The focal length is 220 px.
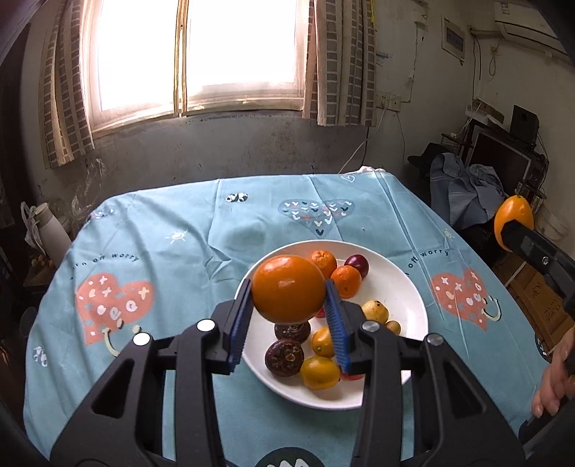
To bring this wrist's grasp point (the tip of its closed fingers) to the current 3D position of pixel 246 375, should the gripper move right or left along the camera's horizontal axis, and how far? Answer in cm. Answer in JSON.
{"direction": "left", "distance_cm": 4.7}

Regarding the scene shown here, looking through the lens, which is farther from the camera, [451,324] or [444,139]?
[444,139]

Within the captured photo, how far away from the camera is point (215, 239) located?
368mm

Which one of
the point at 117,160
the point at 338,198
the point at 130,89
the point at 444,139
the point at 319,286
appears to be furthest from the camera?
the point at 444,139

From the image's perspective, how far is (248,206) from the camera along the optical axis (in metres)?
0.472

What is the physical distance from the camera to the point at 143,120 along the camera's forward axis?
730mm

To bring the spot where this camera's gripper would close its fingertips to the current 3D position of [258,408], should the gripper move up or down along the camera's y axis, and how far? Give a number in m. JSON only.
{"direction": "down", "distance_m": 0.159}

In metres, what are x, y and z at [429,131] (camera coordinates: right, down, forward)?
(0.886, -0.605, 1.073)

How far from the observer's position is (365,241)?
38.1 centimetres

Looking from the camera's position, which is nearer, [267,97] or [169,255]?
[169,255]

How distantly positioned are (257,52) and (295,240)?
0.870 meters

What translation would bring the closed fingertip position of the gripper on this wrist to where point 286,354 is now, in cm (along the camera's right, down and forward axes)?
(-0.1, 9.7, 7.3)

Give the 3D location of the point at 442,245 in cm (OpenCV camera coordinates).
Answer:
(32.2, 3.6, 37.7)

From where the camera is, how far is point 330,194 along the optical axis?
0.515m

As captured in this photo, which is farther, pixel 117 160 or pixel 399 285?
pixel 117 160

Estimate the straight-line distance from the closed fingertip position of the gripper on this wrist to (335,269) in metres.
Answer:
0.194

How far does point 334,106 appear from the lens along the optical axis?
742mm

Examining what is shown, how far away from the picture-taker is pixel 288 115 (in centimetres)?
92.0

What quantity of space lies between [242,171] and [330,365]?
3.205ft

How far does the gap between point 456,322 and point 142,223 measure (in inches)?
24.24

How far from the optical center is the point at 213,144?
35.95 inches

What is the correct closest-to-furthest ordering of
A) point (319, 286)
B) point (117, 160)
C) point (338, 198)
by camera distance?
point (319, 286), point (338, 198), point (117, 160)

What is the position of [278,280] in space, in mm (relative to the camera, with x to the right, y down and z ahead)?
(-4, 24, 100)

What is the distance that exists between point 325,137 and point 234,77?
1.724ft

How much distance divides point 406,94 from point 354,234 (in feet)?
3.573

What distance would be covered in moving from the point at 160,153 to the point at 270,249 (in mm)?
839

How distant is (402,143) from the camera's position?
3.631 feet
